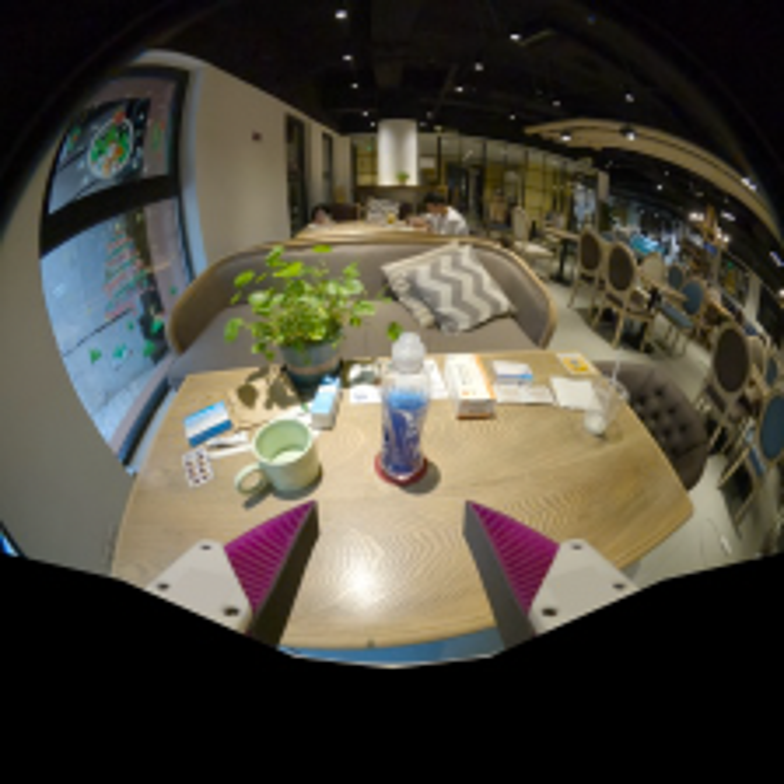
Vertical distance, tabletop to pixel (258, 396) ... 0.8 inches
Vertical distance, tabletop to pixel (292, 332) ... 6.0 inches
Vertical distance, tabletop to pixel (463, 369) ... 2.0 inches
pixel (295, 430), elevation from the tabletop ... 2.2 inches
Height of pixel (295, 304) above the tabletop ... 7.9 inches
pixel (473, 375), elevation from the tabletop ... 2.0 inches
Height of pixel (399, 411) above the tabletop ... 6.3 inches
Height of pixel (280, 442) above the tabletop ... 1.2 inches
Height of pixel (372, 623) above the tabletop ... 0.0 inches
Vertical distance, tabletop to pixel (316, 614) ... 0.0 inches
